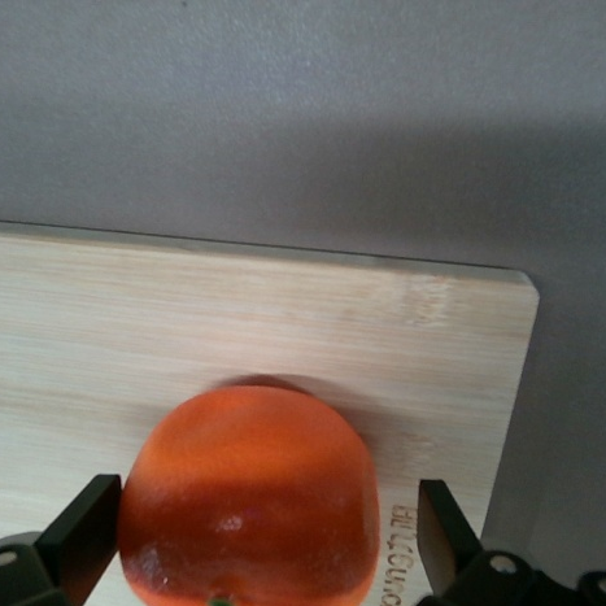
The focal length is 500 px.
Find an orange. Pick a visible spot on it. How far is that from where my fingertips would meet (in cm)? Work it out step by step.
Where the fingertips would meet: at (270, 507), depth ≈ 16.4 cm
Orange: at (248, 524), depth ≈ 12.1 cm
Ahead = object depth − fingertip depth = 12.1 − 16.4 = -4.3 cm
Right of the fingertips ≈ -0.3 cm
Down from the fingertips ≈ -1.2 cm
Distance = √(ahead² + right² + down²) = √((-4.3)² + (-0.3)² + (-1.2)²) = 4.5 cm
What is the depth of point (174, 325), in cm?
16.6
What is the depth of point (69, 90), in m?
0.152
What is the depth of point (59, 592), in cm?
8.7
